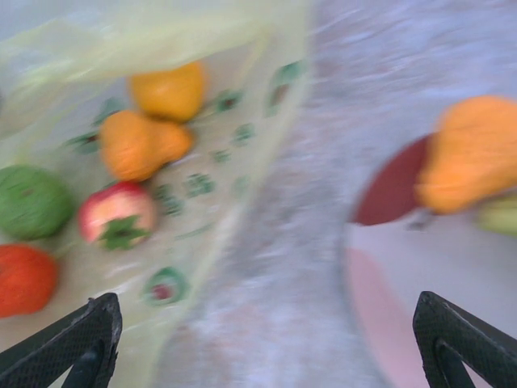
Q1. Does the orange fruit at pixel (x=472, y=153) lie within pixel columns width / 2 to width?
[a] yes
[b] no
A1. a

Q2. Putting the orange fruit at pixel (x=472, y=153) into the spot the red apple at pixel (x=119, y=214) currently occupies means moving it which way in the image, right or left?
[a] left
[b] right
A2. a

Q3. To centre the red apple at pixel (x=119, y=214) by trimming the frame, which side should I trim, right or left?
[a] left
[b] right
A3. b

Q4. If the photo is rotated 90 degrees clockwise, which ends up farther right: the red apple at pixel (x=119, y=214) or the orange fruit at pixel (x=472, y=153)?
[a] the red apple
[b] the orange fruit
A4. b

